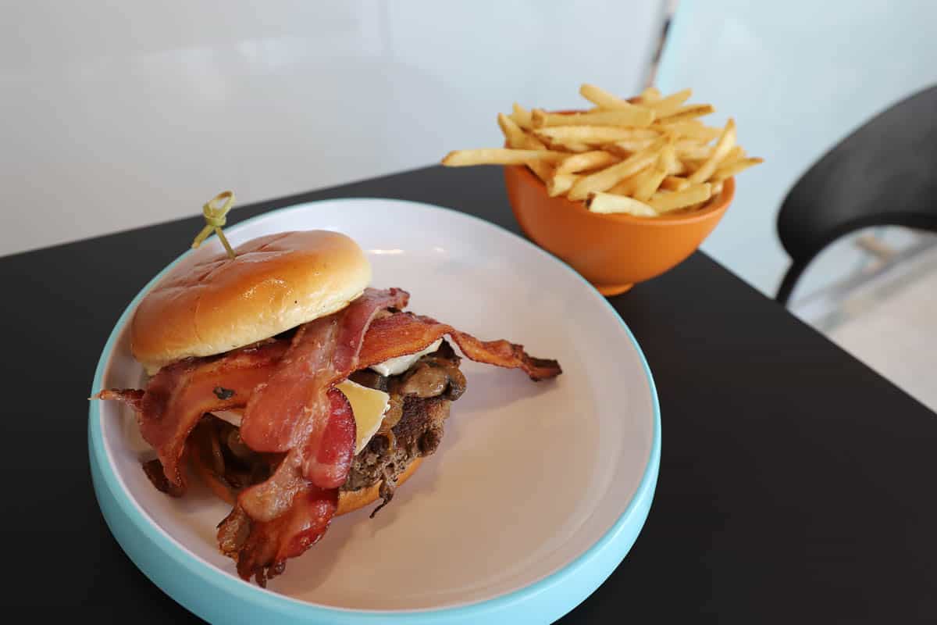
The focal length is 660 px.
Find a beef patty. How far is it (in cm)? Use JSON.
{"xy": [375, 458], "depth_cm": 27.0}
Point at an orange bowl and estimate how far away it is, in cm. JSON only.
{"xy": [609, 234], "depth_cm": 35.2}
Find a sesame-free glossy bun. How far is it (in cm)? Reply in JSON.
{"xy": [247, 296], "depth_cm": 26.2}
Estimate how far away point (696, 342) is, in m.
0.381
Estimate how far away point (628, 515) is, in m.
0.254
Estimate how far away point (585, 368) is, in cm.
34.4
